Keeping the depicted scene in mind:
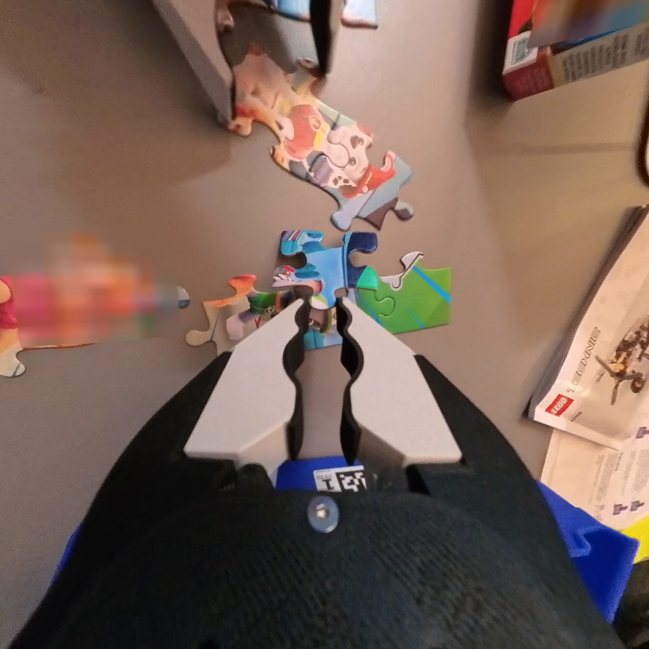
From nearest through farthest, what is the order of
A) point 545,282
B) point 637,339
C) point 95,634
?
point 95,634
point 545,282
point 637,339

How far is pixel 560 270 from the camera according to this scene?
0.738 feet

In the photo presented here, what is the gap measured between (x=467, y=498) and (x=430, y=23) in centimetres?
24.4

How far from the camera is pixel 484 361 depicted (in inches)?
9.05

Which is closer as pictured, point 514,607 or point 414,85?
point 514,607

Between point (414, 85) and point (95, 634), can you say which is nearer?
point (95, 634)

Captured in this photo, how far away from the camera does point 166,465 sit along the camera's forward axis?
0.200 ft

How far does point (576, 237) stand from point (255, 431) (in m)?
0.283

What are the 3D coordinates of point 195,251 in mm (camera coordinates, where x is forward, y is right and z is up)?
(166, -78, 44)

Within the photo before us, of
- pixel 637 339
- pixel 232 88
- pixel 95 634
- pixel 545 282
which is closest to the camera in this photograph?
pixel 95 634

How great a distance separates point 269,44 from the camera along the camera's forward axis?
0.150 m

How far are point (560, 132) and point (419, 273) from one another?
0.142 metres

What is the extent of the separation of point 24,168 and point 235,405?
0.580 ft

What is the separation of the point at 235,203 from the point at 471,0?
0.188 meters

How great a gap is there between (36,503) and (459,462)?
0.262m

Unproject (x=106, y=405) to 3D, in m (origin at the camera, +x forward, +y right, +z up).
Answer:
(0.175, -0.139, -0.052)

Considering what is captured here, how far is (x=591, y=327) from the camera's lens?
23.7 centimetres

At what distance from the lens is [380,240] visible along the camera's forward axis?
189 millimetres

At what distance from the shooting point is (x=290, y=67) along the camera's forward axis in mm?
155

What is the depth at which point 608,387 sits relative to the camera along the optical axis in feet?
0.822

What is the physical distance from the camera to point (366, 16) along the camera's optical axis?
15.7 cm

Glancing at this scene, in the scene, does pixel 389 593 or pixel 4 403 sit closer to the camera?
pixel 389 593

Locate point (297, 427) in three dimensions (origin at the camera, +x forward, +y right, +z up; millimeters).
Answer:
(73, -7, -27)
